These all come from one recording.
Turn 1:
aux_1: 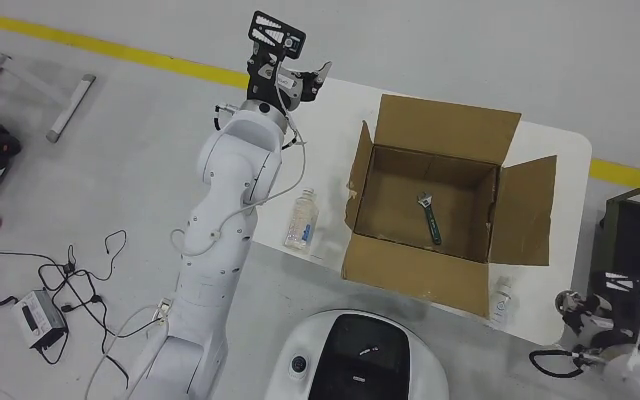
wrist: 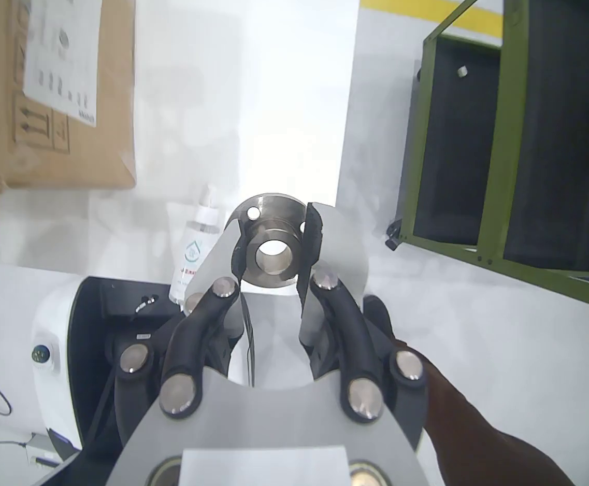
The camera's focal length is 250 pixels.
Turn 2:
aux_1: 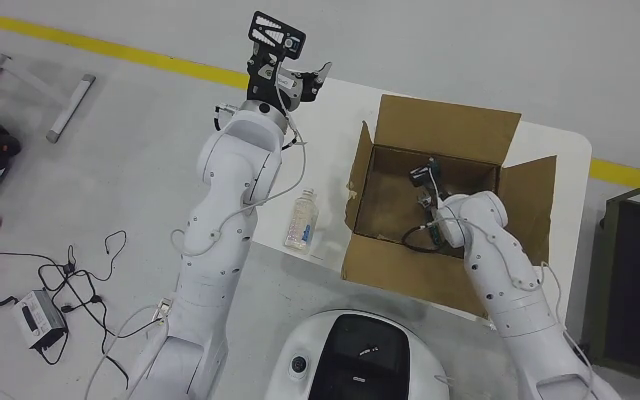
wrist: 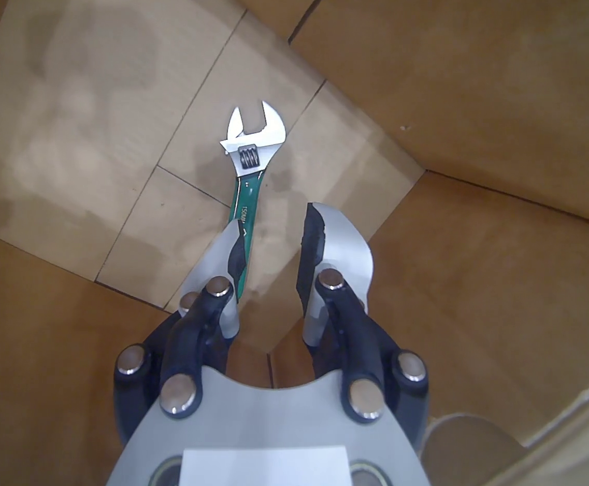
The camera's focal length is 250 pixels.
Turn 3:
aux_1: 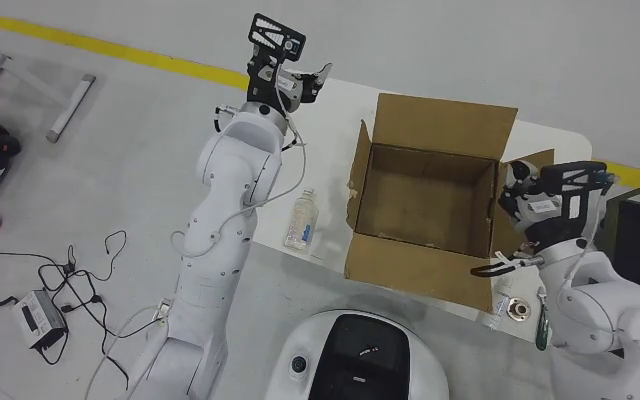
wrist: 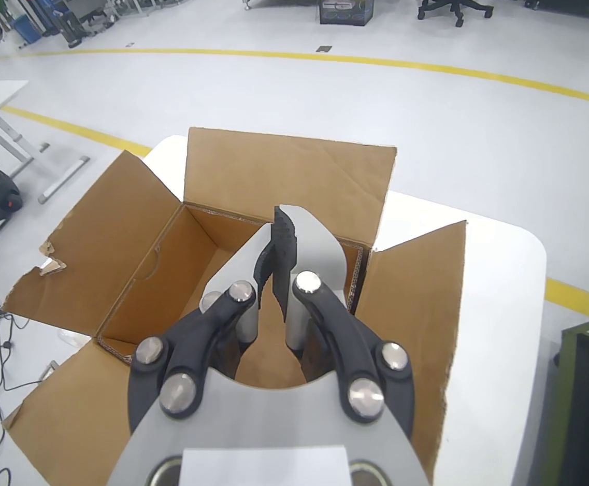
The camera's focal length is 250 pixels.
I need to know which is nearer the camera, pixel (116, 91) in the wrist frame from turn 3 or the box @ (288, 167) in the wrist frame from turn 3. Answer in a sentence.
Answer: Of pixel (116, 91) in the wrist frame from turn 3 and the box @ (288, 167) in the wrist frame from turn 3, nearest the camera position is the box @ (288, 167) in the wrist frame from turn 3.
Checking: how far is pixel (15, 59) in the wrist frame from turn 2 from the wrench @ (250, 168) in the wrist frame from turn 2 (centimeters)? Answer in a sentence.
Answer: From pixel (15, 59) in the wrist frame from turn 2 to the wrench @ (250, 168) in the wrist frame from turn 2 it is 15.2 cm.
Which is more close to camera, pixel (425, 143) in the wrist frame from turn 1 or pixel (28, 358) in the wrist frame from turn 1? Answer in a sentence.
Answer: Of pixel (28, 358) in the wrist frame from turn 1 and pixel (425, 143) in the wrist frame from turn 1, the one nearer the lens is pixel (425, 143) in the wrist frame from turn 1.
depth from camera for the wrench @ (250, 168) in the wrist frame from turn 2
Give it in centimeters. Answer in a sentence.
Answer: As far as I can tell, the wrench @ (250, 168) in the wrist frame from turn 2 is 16.8 cm from the camera.
